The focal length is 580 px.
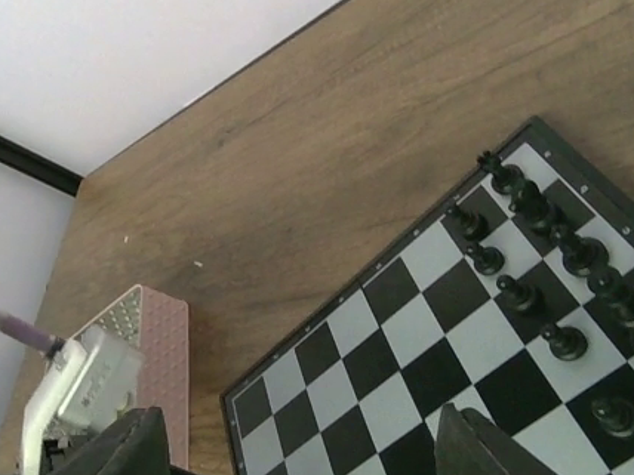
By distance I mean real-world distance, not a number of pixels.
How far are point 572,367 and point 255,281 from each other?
271 millimetres

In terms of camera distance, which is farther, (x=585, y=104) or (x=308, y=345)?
(x=308, y=345)

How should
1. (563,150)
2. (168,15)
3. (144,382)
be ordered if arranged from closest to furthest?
1. (563,150)
2. (144,382)
3. (168,15)

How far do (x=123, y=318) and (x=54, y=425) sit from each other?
11.48 inches

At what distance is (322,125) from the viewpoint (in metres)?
0.497

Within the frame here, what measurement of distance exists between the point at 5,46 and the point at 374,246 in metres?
0.569

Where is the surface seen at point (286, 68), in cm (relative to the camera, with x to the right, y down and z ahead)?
(-3.1, -17.1, 58.2)

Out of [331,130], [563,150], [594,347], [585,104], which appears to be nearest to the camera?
[594,347]

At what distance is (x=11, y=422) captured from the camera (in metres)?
0.705

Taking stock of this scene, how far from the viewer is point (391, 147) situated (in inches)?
16.65

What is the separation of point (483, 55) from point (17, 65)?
59.8 centimetres

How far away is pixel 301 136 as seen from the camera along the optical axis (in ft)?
1.680

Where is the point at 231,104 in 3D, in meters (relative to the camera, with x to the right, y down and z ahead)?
(-0.094, -0.147, 0.635)

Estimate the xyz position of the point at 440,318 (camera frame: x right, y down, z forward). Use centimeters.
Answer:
(6.6, 4.4, 31.5)

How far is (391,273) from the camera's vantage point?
1.159 ft

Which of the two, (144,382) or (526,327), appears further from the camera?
(144,382)

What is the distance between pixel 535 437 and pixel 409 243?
13.4 cm

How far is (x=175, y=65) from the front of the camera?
0.695 metres

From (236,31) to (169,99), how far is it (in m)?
0.159

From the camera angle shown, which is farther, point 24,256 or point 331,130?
point 24,256

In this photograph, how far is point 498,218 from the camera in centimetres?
31.5

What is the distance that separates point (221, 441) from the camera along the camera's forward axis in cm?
42.2

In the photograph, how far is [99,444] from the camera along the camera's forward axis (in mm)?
77
